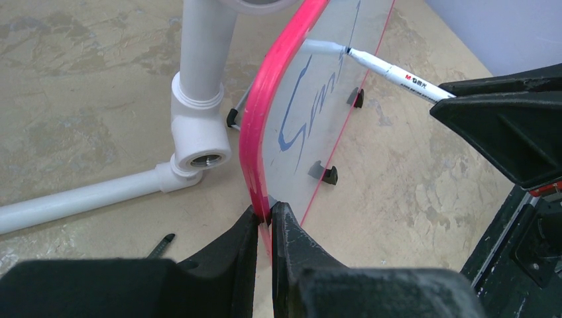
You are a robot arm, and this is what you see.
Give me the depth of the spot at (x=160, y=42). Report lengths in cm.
39.9
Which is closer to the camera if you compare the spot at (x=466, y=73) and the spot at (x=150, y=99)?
spot at (x=150, y=99)
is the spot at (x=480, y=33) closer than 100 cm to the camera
Yep.
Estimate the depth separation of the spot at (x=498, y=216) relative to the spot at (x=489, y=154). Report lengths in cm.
29.7
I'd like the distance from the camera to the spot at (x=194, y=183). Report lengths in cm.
33.6
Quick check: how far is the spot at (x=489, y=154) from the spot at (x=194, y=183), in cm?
28.6
